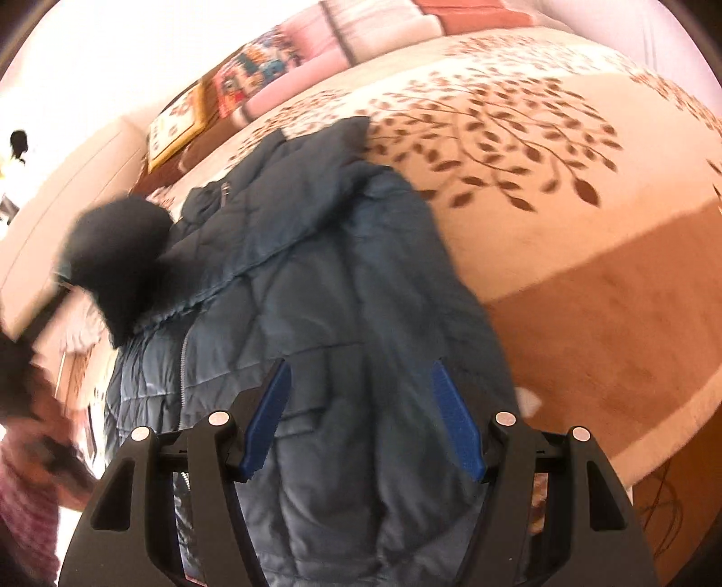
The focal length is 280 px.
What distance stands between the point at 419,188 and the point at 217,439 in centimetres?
26.7

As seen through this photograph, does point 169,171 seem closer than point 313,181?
No

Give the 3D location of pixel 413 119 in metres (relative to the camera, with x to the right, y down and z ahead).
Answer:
(0.080, -0.259, 0.342)

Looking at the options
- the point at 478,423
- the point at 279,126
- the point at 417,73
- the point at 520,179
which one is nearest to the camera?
the point at 478,423

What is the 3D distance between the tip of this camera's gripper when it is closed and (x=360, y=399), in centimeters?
5.2

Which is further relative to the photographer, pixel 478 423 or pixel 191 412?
pixel 191 412

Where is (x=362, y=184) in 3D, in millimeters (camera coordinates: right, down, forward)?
(3, -102, 238)

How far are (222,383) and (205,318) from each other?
0.099 metres

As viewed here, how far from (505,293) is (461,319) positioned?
49 mm

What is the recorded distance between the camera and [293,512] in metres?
0.149

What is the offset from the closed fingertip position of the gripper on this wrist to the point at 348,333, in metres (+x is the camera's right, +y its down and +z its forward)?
(-0.009, -0.010, 0.068)

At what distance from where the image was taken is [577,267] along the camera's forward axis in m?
0.157

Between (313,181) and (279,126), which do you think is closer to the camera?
(313,181)

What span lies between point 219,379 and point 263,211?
199mm

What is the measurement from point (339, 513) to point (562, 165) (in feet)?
1.164

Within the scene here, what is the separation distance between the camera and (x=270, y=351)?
0.700 ft

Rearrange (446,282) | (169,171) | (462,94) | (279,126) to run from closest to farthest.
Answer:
(446,282)
(462,94)
(279,126)
(169,171)

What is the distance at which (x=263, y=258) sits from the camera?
0.916ft

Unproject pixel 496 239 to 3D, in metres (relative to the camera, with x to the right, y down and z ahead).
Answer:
(0.109, -0.045, 0.198)

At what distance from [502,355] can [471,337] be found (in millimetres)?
21

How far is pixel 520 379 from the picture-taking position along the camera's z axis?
5.73 inches

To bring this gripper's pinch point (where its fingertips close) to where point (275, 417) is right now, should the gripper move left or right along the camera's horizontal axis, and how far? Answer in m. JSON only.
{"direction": "left", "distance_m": 0.032}

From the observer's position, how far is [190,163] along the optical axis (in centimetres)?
87.8

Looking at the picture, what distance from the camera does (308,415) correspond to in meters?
0.178

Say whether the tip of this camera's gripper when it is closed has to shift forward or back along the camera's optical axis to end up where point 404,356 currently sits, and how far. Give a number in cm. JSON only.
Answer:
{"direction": "forward", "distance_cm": 3.2}

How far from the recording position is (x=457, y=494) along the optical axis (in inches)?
4.51

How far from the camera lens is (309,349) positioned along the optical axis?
20.1cm
